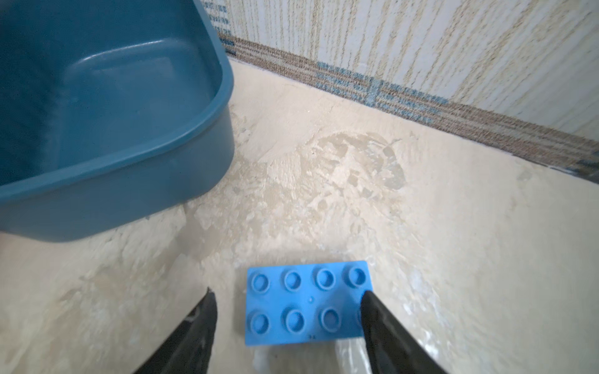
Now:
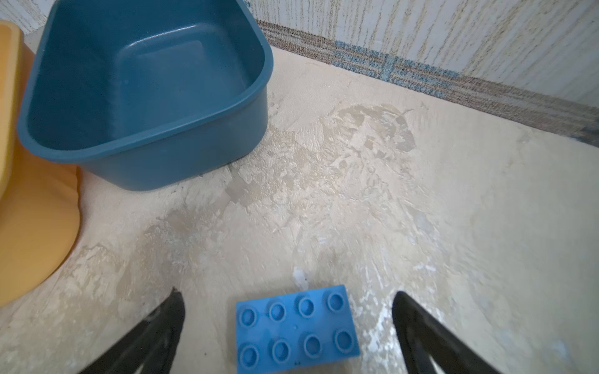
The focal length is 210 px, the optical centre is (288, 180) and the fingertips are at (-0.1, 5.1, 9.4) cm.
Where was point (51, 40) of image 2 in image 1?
out of view
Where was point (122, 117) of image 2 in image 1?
[59, 143]
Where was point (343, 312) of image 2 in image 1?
out of view
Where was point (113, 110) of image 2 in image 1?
[51, 135]
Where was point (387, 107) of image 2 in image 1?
[372, 136]
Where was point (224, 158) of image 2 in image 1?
[180, 196]
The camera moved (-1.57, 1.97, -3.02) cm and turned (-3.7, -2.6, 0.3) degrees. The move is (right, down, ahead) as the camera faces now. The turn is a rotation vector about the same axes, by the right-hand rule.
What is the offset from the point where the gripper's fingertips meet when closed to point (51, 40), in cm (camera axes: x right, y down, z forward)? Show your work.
Same point in image 1: out of view, so can't triangulate
Depth ~ 16.7 cm
Right of the camera ~ -18.9 cm
Down from the camera ~ -10.5 cm
Offset = (right, down, depth) - fingertips = (-18.9, -10.5, 16.7) - (-0.1, 5.1, 9.4) = (-18.8, -15.6, 7.3) cm
Is that point where the fingertips would close? no
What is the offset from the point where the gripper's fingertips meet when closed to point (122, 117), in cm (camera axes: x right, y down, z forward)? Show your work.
Same point in image 1: (59, 143)
Lens distortion: small
With the camera's turn undone = (59, 143) rotated by (3.7, 2.6, -0.3) degrees = (76, 132)
Disparity in x = 76 - 122 = -46 px
Pixels from centre = 76 - 288 = -212 px
Depth = (focal length * move right - pixels from centre * move ahead) / disparity = (210 * (-1.57) - (-212) * (-3.02)) / (-46) = (-329.7 - 640.24) / (-46) = -969.94 / (-46) = 21.1 cm
Right of the camera ~ -16.6 cm
Down from the camera ~ -5.9 cm
Offset = (right, down, depth) - fingertips = (-16.6, -5.9, 21.1) - (-0.1, 5.1, 9.4) = (-16.5, -11.0, 11.7) cm
Is that point where the fingertips would close? no
